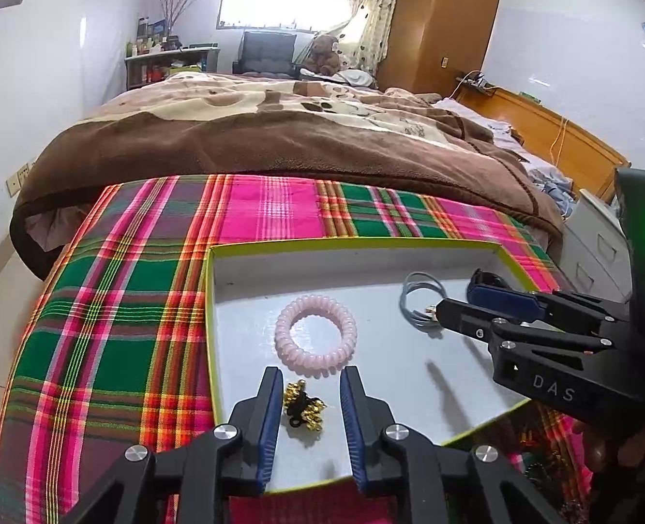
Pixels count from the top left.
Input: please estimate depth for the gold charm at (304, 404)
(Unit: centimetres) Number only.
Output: 13.7
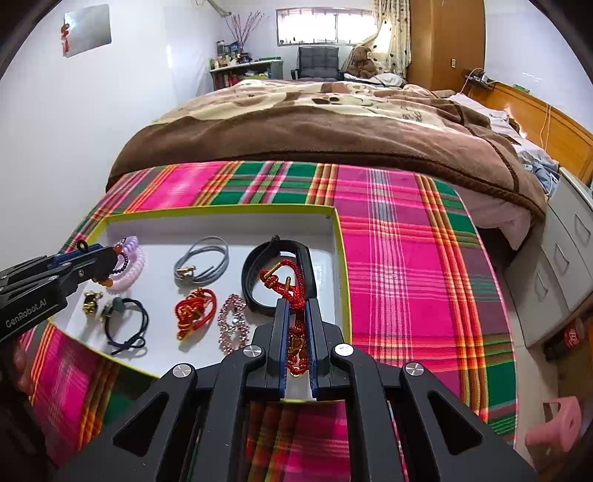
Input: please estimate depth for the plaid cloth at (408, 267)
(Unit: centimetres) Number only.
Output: 18.4
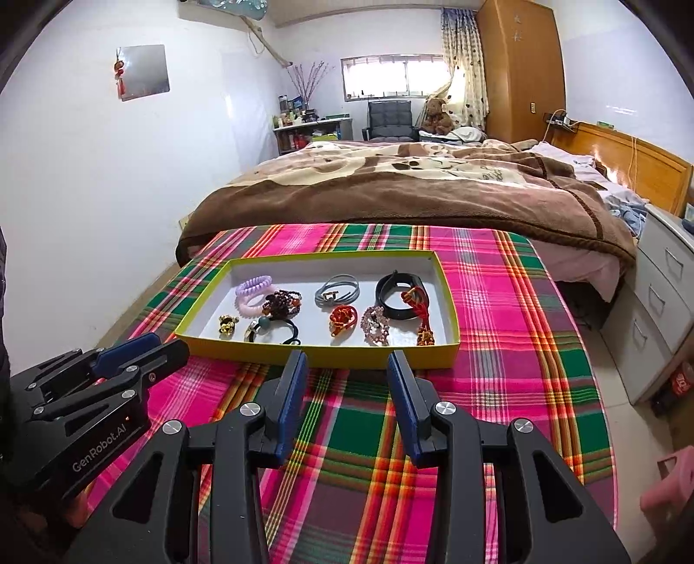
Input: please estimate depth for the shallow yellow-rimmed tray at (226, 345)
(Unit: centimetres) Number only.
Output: 22.9
